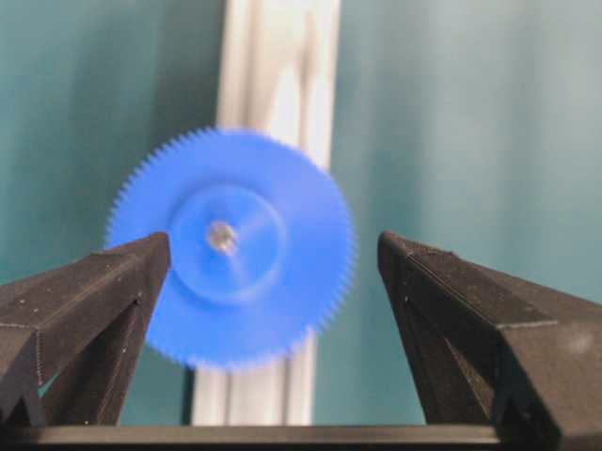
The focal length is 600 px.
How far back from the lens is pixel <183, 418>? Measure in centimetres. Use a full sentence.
From the lens, pixel <183, 418> is about 30.2 centimetres away.
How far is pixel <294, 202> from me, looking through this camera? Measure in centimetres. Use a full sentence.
From the lens, pixel <294, 202> is about 25.6 centimetres away.
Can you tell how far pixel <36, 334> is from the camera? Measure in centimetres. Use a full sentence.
The distance between the lens and pixel <36, 334> is 9.0 centimetres.
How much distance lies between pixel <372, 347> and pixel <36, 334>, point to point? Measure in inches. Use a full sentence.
The 3D distance between pixel <372, 347> and pixel <36, 334> comes to 9.3 inches.
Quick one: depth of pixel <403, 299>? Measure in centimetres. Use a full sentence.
The range from the camera to pixel <403, 299> is 14.6 centimetres.
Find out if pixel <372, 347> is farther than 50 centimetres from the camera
No.
